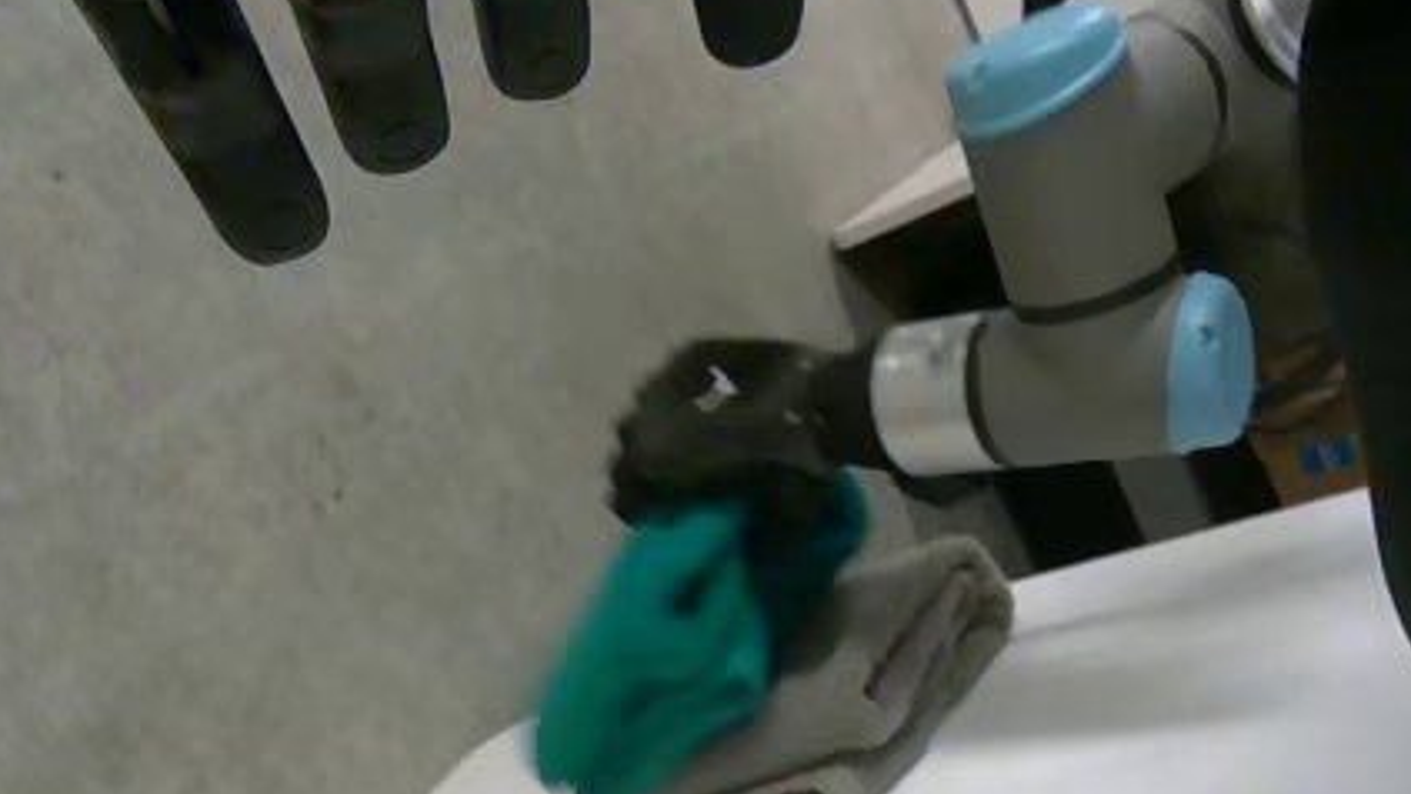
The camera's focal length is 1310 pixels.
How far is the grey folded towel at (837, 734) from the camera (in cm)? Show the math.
True size ~ 7.2 cm
Edges: (778, 679), (893, 786)
Size in pixels = sqrt((893 - 778)**2 + (786 - 679)**2) = 157 px
Depth = focal length * true size / size in pixels = 1310 * 7.2 / 157 = 60.1 cm
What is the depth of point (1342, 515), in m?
0.661
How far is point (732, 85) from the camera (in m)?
1.625
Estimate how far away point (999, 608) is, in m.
0.696
